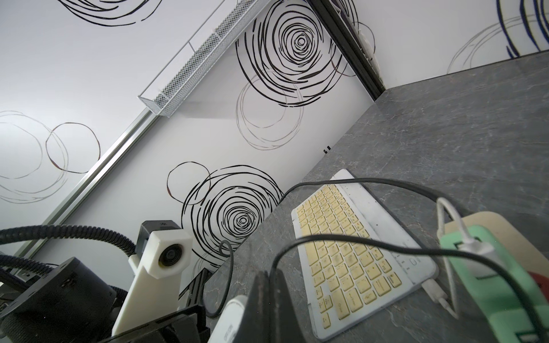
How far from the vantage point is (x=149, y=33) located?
1.518 feet

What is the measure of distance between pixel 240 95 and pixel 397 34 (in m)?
0.399

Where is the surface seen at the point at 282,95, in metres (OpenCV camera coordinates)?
(0.040, -0.200, 0.545)

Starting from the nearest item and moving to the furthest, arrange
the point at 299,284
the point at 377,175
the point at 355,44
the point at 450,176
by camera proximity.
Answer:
the point at 450,176 < the point at 299,284 < the point at 377,175 < the point at 355,44

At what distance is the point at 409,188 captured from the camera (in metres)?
0.252

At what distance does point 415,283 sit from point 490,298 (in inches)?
3.98

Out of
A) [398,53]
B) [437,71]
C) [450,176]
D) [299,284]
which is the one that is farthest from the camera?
[398,53]

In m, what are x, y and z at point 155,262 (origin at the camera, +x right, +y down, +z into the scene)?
(-0.091, 0.069, 0.154)

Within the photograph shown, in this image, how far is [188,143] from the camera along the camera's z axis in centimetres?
52.7

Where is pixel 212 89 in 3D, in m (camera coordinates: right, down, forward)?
(-0.151, -0.201, 0.513)

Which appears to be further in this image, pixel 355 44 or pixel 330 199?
pixel 355 44

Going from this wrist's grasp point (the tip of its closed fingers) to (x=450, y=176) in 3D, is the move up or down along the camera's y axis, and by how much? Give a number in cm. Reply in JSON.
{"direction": "up", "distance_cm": 4.4}

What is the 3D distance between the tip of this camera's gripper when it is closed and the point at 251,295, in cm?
2.2

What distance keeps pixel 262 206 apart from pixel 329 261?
337mm

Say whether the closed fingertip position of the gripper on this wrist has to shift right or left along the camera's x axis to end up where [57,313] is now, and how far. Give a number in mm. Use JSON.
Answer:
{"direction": "left", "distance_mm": 188}

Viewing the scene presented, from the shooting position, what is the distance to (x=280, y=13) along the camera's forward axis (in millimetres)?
506

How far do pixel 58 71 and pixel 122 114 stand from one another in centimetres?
15.1

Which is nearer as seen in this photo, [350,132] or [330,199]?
[330,199]

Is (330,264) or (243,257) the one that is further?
(243,257)

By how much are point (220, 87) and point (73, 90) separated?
0.342 m

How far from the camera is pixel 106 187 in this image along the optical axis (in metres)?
0.507

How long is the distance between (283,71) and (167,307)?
0.535 metres

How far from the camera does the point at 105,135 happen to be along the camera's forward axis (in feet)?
1.589

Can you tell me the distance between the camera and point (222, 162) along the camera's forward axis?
552 mm

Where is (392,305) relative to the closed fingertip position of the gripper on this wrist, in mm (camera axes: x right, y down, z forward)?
(123, 74, 96)

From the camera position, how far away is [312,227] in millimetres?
352

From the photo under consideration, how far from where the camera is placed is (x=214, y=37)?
45.6cm
